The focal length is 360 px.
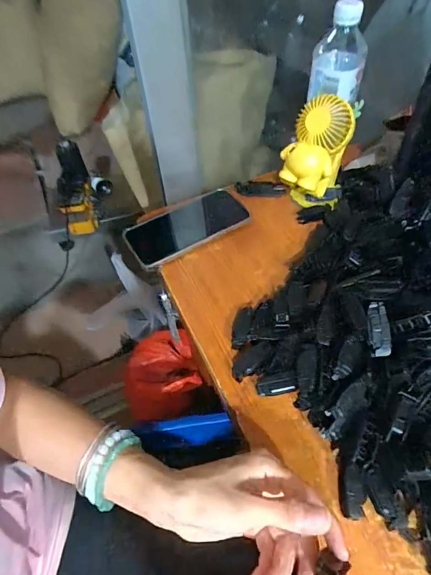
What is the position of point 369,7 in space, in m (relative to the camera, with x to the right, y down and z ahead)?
(0.358, -0.652, 0.844)

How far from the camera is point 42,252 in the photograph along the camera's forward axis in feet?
4.717

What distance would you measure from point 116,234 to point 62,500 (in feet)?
3.308

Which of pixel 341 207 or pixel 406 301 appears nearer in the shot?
pixel 406 301

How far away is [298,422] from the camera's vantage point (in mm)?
338

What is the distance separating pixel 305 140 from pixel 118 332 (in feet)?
2.686

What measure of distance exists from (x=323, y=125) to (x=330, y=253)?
0.148m

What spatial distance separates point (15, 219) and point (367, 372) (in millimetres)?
1689

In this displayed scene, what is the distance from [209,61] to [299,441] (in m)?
0.794

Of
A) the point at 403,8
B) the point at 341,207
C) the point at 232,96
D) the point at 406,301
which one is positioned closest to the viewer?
the point at 406,301

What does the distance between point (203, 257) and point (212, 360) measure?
5.97 inches

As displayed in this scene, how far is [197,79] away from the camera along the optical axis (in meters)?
0.679

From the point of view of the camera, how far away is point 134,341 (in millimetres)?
1072

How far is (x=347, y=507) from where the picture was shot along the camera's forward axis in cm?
28.3

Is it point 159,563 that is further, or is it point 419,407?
point 159,563

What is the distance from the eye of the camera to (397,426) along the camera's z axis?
291mm

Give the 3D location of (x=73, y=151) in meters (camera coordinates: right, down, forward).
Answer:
(-0.449, -0.430, 1.145)

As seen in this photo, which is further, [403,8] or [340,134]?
[403,8]

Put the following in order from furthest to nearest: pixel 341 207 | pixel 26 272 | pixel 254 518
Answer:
1. pixel 26 272
2. pixel 341 207
3. pixel 254 518

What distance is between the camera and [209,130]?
83.2 centimetres

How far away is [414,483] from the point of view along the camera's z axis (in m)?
0.274

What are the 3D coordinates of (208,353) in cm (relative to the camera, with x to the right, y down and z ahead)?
(-0.7, 7.2, 39.2)

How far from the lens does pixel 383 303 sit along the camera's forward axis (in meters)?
0.335
